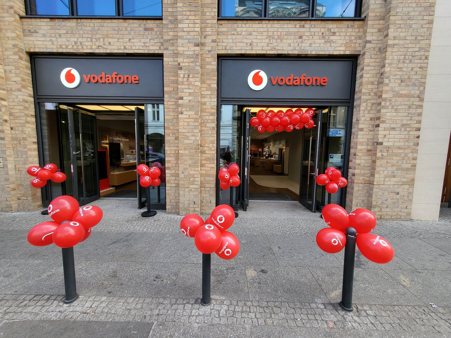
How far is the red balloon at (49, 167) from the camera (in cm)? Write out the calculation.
Opposite edges: (43, 168), (57, 168)
Physical size ≈ 36.8 cm
Apparent size = 57 - 43 = 14 px
Focal length ≈ 190 px
Distance = focal length × physical size / apparent size = 190 × 36.8 / 14 = 499.4 cm
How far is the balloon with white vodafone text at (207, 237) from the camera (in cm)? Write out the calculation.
Opposite edges: (207, 223), (207, 253)
Physical size ≈ 31.1 cm
Apparent size = 253 - 223 = 30 px
Distance = focal length × physical size / apparent size = 190 × 31.1 / 30 = 197.0 cm
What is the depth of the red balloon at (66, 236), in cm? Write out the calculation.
Opposite edges: (52, 234), (84, 234)
Physical size ≈ 34.2 cm
Apparent size = 84 - 52 = 32 px
Distance = focal length × physical size / apparent size = 190 × 34.2 / 32 = 203.1 cm
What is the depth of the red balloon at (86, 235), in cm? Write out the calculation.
Opposite edges: (90, 227), (80, 241)
Physical size ≈ 21.9 cm
Apparent size = √((90 - 80)² + (241 - 227)²) = 17 px
Distance = focal length × physical size / apparent size = 190 × 21.9 / 17 = 244.8 cm
